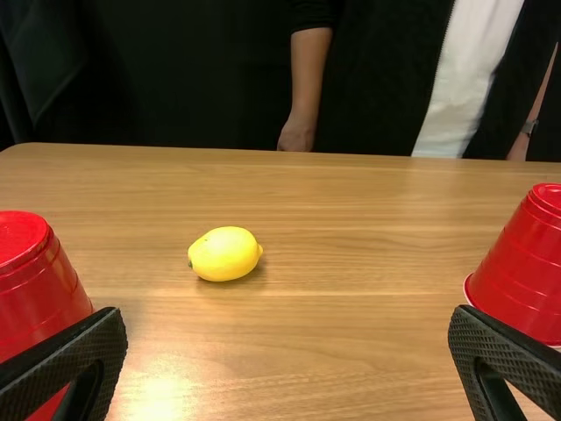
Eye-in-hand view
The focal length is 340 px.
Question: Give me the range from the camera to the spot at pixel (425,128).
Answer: About 65.4 cm.

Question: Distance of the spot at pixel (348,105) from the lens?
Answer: About 64.2 cm.

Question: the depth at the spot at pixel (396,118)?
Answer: About 64.5 cm.

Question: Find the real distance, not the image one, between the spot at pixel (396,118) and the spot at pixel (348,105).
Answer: About 9.5 cm.

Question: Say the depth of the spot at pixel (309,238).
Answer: About 39.4 cm.

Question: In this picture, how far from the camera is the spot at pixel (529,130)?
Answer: About 68.2 cm.

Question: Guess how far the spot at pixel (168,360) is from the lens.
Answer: About 25.0 cm.

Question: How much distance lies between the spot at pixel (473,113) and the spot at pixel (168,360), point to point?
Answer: About 66.3 cm.

